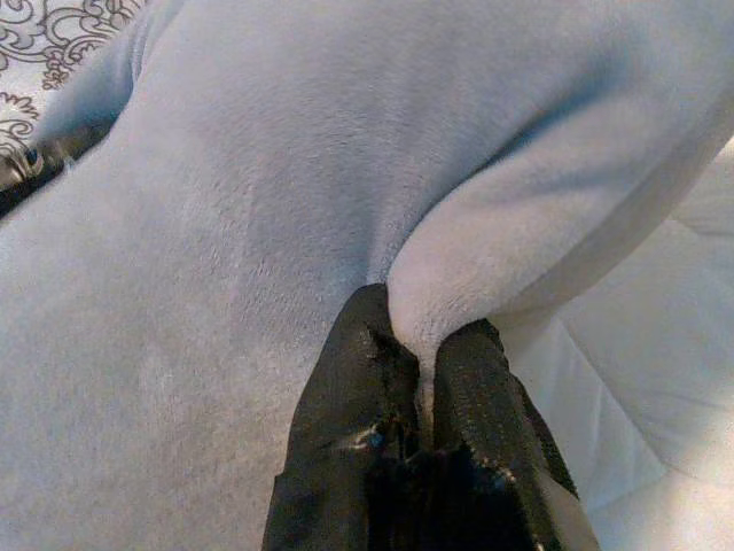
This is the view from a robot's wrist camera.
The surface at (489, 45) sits 8.6cm from the camera.
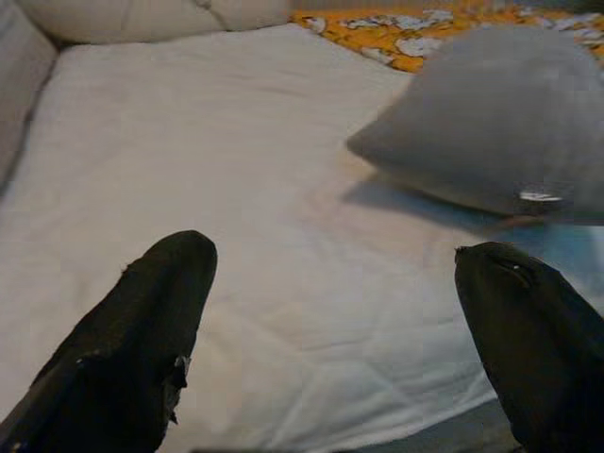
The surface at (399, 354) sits 34.3cm from the camera.
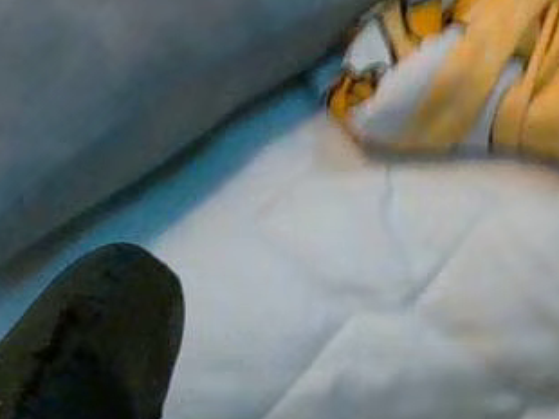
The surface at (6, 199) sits 36.6cm from the camera.
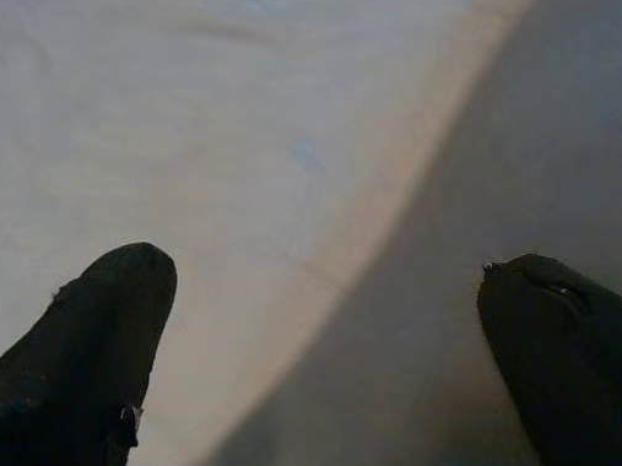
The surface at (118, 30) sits 50.4cm from the camera.
